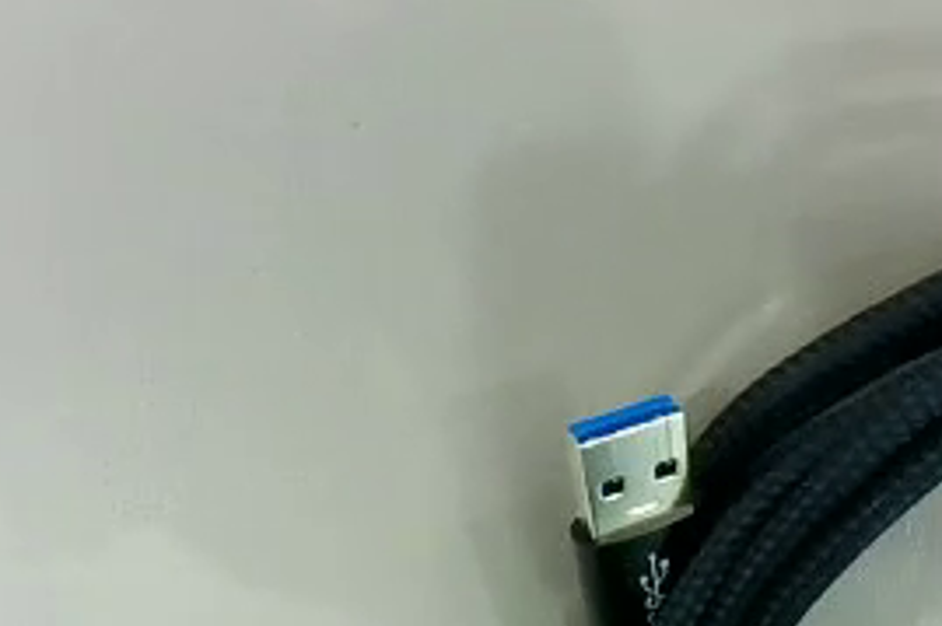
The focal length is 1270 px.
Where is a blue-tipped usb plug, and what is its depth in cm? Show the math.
Position in the image: (632, 477)
Opposite edges: (623, 407), (646, 534)
Apparent span = √((646 - 623)² + (534 - 407)²) = 129 px
True span ≈ 1.4 cm
Distance = focal length × true span / apparent span = 1270 × 1.4 / 129 = 13.8 cm
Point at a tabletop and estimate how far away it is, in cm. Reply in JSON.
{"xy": [19, 103], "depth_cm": 12.8}
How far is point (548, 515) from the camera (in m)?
0.15
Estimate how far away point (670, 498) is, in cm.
13.1
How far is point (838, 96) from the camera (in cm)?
13.3
